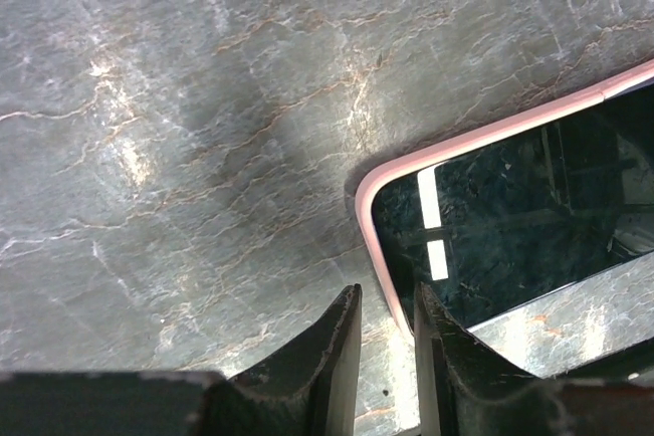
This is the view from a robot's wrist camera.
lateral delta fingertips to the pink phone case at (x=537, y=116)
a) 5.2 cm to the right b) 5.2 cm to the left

a

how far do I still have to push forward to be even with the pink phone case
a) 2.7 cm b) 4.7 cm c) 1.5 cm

b

